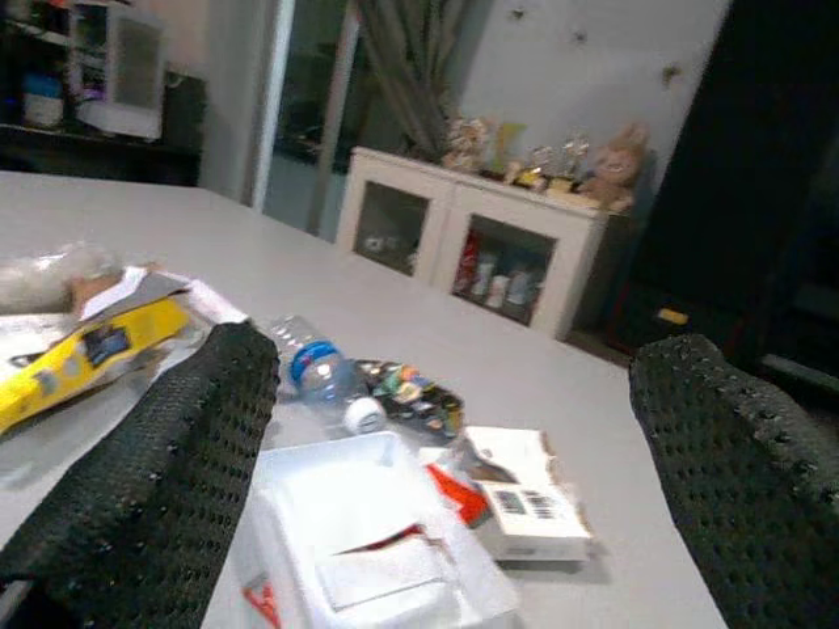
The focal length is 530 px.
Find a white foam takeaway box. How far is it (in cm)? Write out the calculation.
Pixel: (328, 501)
Edges: (248, 532), (468, 529)
Apparent span = √((468 − 248)² + (532 − 529)²) = 220 px
Real span ≈ 11.7 cm
Depth = focal length × real span / apparent span = 530 × 11.7 / 220 = 28.2 cm
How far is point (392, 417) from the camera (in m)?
0.432
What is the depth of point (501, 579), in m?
0.256
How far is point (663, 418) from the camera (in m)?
0.090
